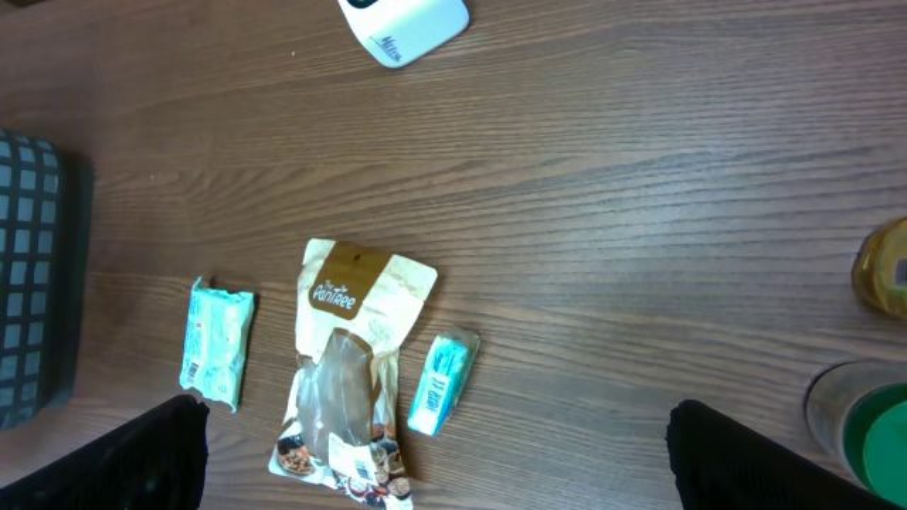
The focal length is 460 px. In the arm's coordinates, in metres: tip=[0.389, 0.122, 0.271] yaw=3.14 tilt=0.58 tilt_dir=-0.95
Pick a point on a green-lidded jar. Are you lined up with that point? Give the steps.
Green-lidded jar: at (858, 394)
Spot straight below the gripper: (581, 309)
Offset right in the picture ≈ 0.148 m
Offset up in the picture ≈ -0.035 m
Picture right, in the arm's axes = (cos(yaw), sin(yaw)) = (cos(3.14), sin(3.14)) = (-1.000, 0.002)
Picture up, in the arm's axes = (-sin(yaw), cos(yaw)) = (-0.002, -1.000)
Move = offset right * picture right + offset up * picture up = 0.148 * (-1.000, 0.002) + (-0.035) * (-0.002, -1.000) = (-0.148, 0.035) m
New position = tip + move = (0.389, 0.122) + (-0.148, 0.035) = (0.241, 0.157) m
Distance to move = sqrt((-0.148)^2 + 0.035^2) = 0.152 m
Lined up (within 0.02 m)? 0.152 >= 0.02, so no
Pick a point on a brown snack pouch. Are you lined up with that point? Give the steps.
Brown snack pouch: at (363, 289)
Spot straight below the gripper: (581, 309)
Offset right in the picture ≈ -0.168 m
Offset up in the picture ≈ 0.014 m
Picture right, in the arm's axes = (cos(yaw), sin(yaw)) = (cos(3.14), sin(3.14)) = (-1.000, 0.002)
Picture up, in the arm's axes = (-sin(yaw), cos(yaw)) = (-0.002, -1.000)
Move = offset right * picture right + offset up * picture up = -0.168 * (-1.000, 0.002) + 0.014 * (-0.002, -1.000) = (0.168, -0.014) m
New position = tip + move = (0.389, 0.122) + (0.168, -0.014) = (0.557, 0.108) m
Distance to move = sqrt(0.168^2 + (-0.014)^2) = 0.169 m
Lined up (within 0.02 m)? 0.169 >= 0.02, so no
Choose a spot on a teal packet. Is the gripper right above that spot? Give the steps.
Teal packet: at (221, 310)
Spot straight below the gripper: (581, 309)
Offset right in the picture ≈ -0.347 m
Offset up in the picture ≈ -0.014 m
Picture right, in the arm's axes = (cos(yaw), sin(yaw)) = (cos(3.14), sin(3.14)) = (-1.000, 0.002)
Picture up, in the arm's axes = (-sin(yaw), cos(yaw)) = (-0.002, -1.000)
Move = offset right * picture right + offset up * picture up = -0.347 * (-1.000, 0.002) + (-0.014) * (-0.002, -1.000) = (0.347, 0.013) m
New position = tip + move = (0.389, 0.122) + (0.347, 0.013) = (0.736, 0.135) m
Distance to move = sqrt(0.347^2 + 0.013^2) = 0.347 m
Lined up (within 0.02 m)? 0.347 >= 0.02, so no
